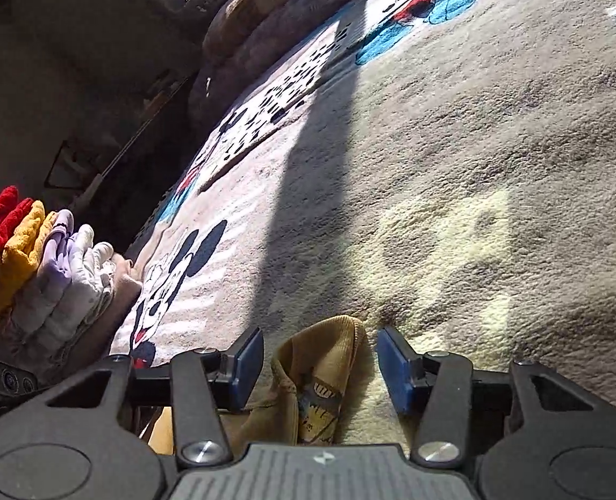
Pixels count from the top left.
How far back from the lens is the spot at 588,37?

Around 14.6 centimetres.

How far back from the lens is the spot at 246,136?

Around 65.0 centimetres.

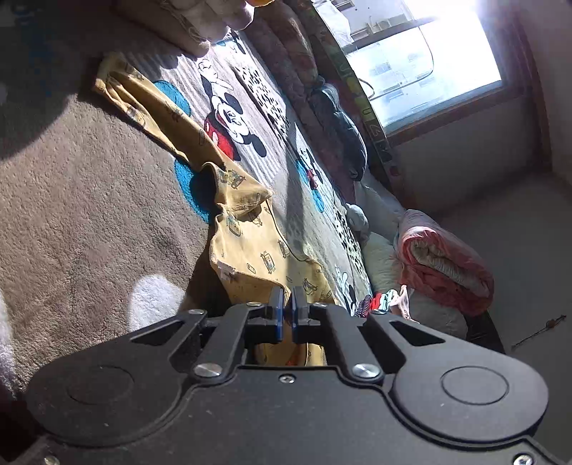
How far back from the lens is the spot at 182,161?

Around 27.4 centimetres.

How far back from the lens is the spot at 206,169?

Around 29.9 centimetres.

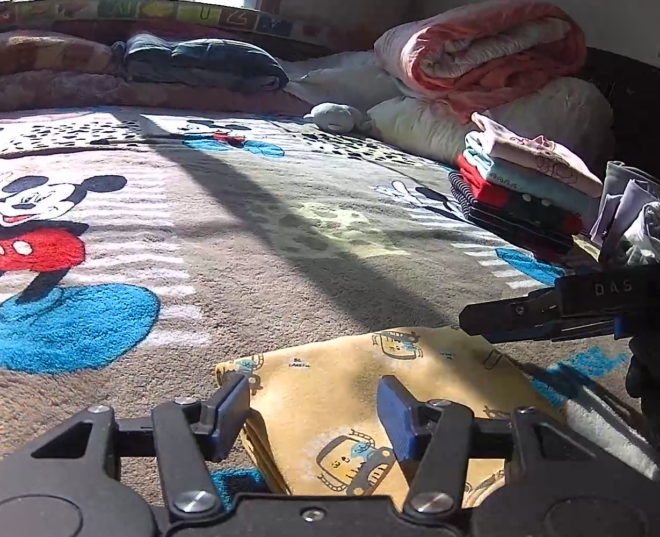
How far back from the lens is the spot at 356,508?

Around 5.6 centimetres.

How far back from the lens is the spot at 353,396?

Around 16.9 centimetres.

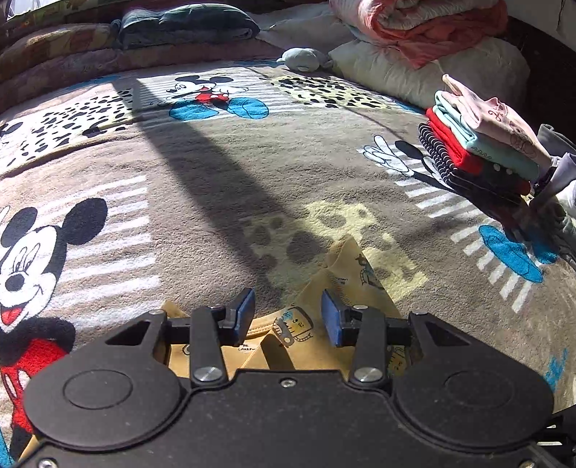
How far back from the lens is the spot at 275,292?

Around 19.7 centimetres.

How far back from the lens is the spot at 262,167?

Around 31.1 centimetres.

